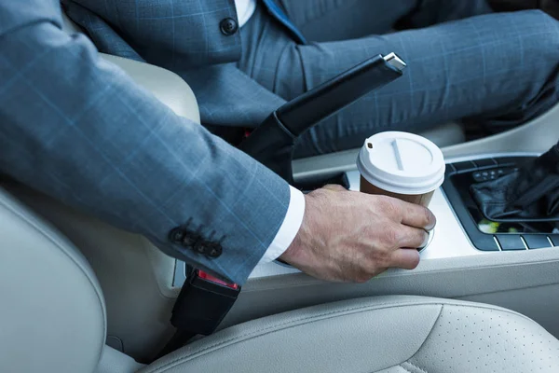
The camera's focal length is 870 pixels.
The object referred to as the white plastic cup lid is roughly 8.9 cm long.
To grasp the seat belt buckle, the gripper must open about 5.2 cm.
